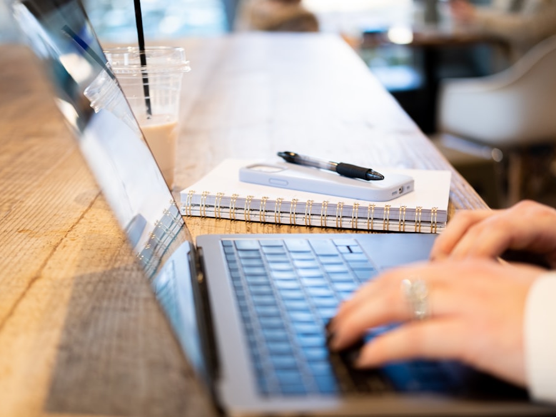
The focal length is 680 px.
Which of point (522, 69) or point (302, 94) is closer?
point (302, 94)

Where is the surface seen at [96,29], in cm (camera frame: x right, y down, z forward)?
(-136, -135, 506)

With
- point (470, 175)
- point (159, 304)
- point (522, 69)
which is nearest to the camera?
point (159, 304)

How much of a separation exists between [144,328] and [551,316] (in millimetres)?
285

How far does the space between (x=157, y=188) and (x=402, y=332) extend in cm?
34

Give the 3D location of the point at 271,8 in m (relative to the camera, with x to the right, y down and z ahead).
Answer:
(-0.03, -1.00, 3.40)

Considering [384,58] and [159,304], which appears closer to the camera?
[159,304]

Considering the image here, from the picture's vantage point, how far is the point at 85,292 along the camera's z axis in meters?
0.58

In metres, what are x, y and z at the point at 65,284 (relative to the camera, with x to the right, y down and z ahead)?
(-0.19, 0.07, 0.59)

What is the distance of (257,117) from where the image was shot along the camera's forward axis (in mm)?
1295

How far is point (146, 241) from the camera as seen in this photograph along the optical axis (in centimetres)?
61

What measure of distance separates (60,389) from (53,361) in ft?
0.13

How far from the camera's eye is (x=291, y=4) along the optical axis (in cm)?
335

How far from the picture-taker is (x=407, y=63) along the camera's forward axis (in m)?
4.20

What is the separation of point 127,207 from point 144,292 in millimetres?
74

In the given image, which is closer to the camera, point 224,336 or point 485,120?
point 224,336

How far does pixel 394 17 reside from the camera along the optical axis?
490 centimetres

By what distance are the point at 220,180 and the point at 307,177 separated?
0.11 metres

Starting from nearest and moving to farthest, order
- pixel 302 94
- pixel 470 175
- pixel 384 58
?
1. pixel 302 94
2. pixel 470 175
3. pixel 384 58

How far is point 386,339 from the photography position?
1.36 ft

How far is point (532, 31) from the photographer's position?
353cm

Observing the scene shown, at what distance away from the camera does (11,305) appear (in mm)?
556

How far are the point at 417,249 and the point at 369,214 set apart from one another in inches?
3.4
